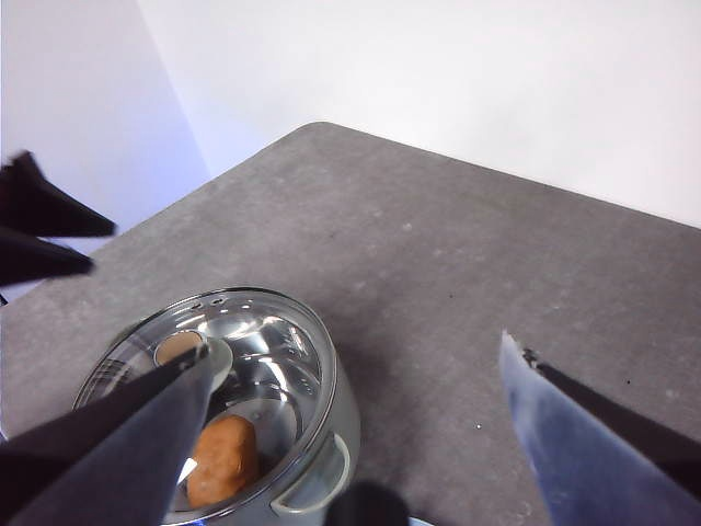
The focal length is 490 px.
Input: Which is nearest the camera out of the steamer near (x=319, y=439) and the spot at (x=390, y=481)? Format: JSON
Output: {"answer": "steamer near (x=319, y=439)"}
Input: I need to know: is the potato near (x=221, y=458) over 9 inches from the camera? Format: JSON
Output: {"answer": true}
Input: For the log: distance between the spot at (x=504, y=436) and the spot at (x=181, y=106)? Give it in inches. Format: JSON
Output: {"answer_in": 57.2}
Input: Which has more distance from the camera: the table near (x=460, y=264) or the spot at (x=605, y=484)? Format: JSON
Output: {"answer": "table near (x=460, y=264)"}
